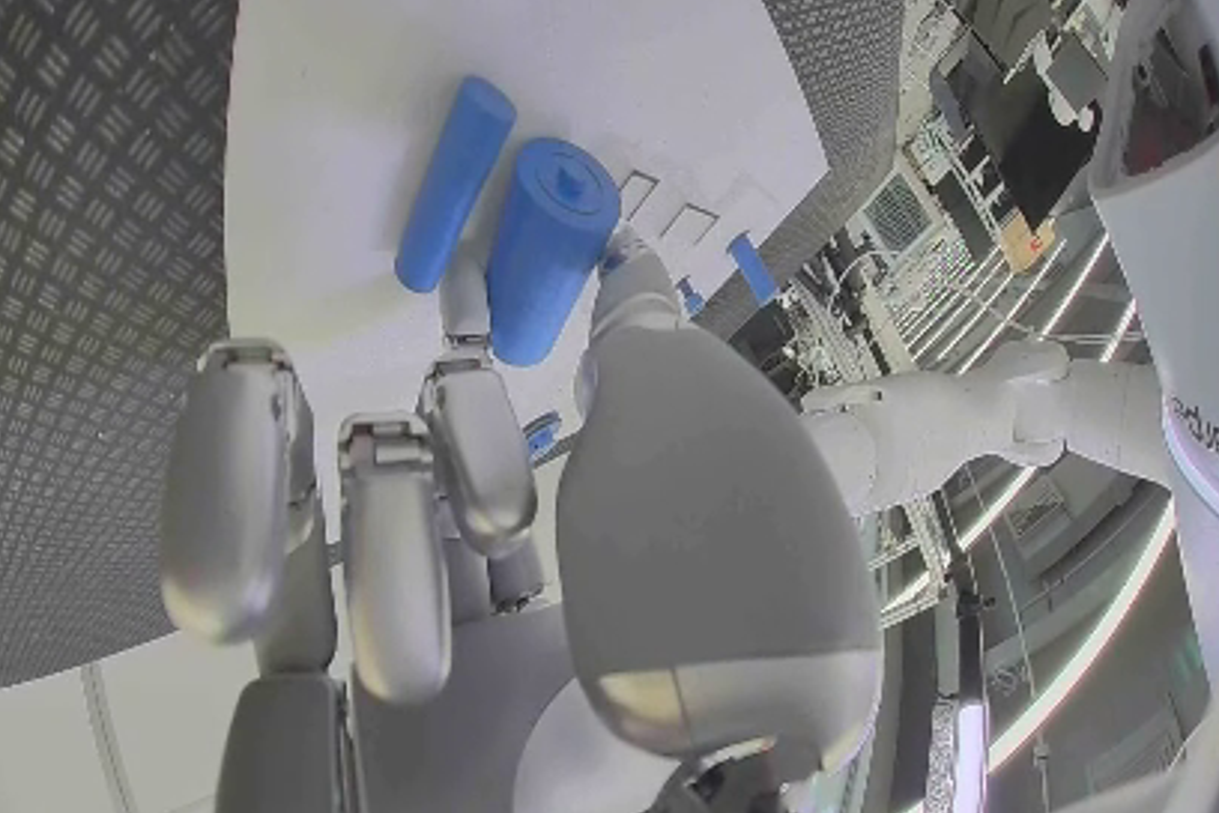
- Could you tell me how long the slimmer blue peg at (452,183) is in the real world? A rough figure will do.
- 50 mm
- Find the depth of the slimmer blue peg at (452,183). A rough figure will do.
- 89 mm
